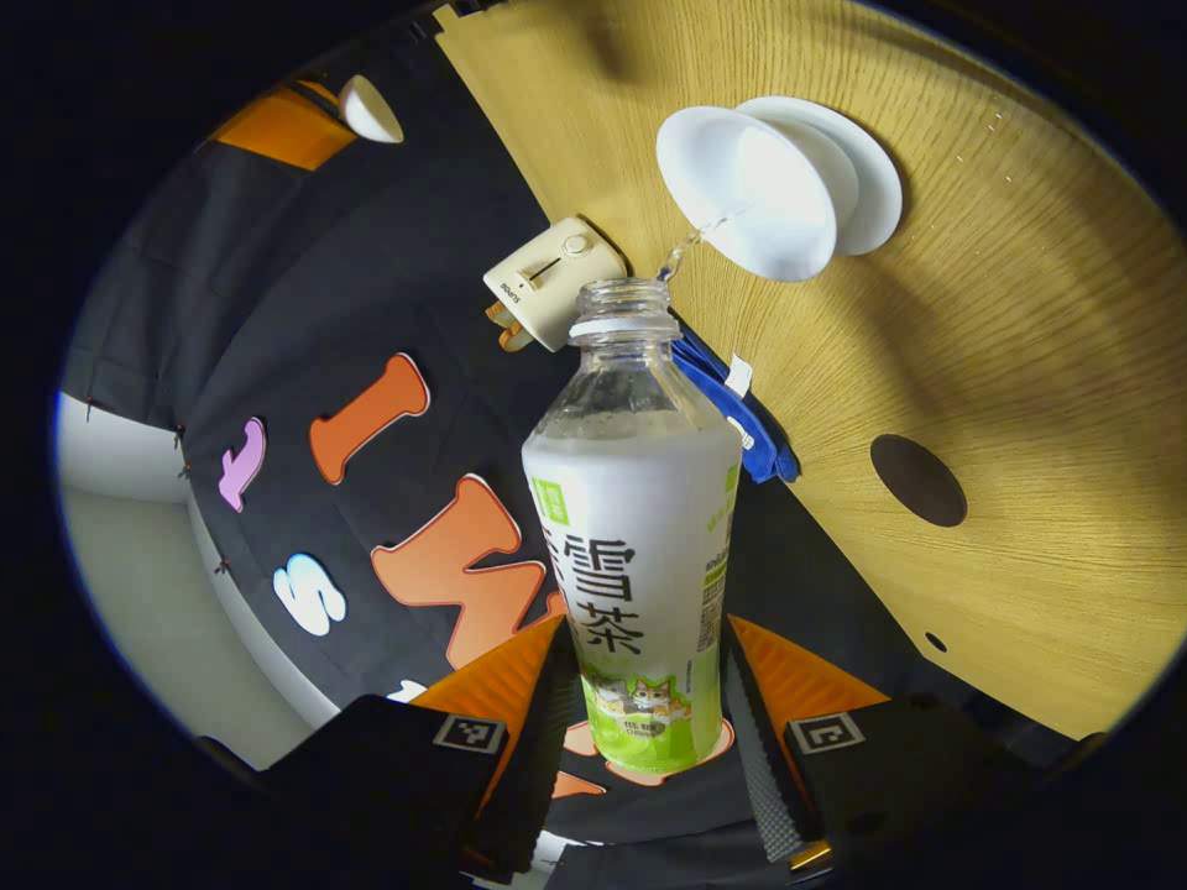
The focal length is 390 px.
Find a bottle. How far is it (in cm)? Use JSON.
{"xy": [632, 446], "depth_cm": 8.1}
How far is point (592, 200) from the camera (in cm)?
32.5
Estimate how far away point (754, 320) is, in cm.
28.6
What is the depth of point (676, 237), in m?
0.271
